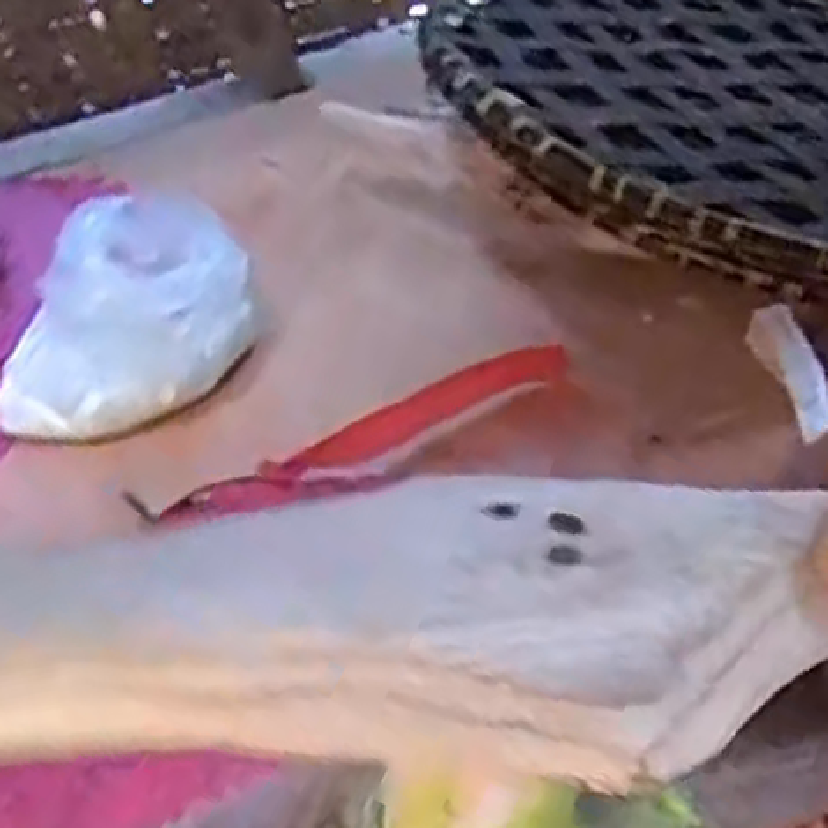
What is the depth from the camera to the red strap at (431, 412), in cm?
55.0
